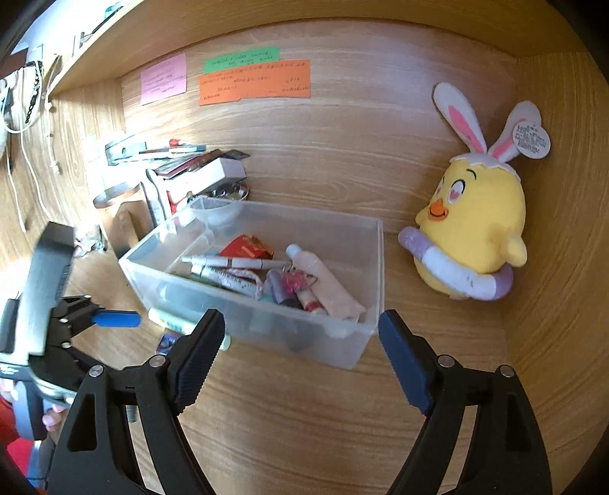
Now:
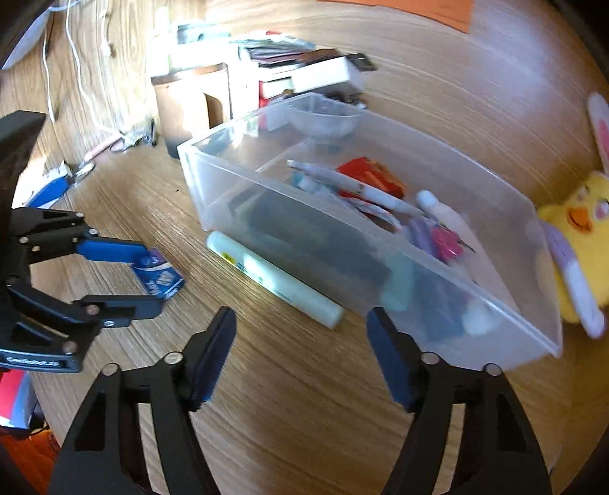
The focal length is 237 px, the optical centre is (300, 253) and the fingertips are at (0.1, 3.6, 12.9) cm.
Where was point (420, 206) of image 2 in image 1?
[288, 257]
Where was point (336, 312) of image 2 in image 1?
[227, 340]
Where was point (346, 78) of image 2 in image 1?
[223, 175]
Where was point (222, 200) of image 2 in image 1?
[150, 290]
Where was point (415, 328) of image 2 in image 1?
[279, 343]
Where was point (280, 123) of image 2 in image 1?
[189, 220]
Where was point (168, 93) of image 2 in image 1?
[106, 214]
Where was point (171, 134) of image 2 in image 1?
[115, 244]
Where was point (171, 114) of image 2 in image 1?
[112, 229]
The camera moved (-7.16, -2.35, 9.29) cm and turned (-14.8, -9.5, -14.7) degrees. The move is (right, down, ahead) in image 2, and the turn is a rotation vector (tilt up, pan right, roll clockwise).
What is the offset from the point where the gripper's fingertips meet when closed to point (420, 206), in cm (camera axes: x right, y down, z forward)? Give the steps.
In image 1: (288, 257)
Lens distortion: too large to triangulate
Depth ≈ 20.0 cm
Right of the camera ≈ 11.4 cm
Down from the camera ≈ -4.4 cm
Offset = (right, down, depth) - fingertips = (11.4, -4.4, 20.0) - (0.1, 3.6, 12.9) = (11.3, -8.0, 7.1) cm
If I closed now, would that point be between the fingertips? no
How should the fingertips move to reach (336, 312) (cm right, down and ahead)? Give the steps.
In image 1: (227, 340)
Lens distortion: too large to triangulate
Depth ≈ 13.5 cm
Right of the camera = (x - centre x) × depth / focal length = (336 - 300) × 13.5 / 237 = 2.1 cm
Down from the camera = (y - centre y) × depth / focal length = (312 - 253) × 13.5 / 237 = 3.4 cm
Offset = (right, down, depth) - fingertips = (2.1, 3.4, 13.5) - (0.1, 3.6, 12.9) = (2.0, -0.2, 0.6) cm
If I closed now, would that point be between the fingertips? maybe
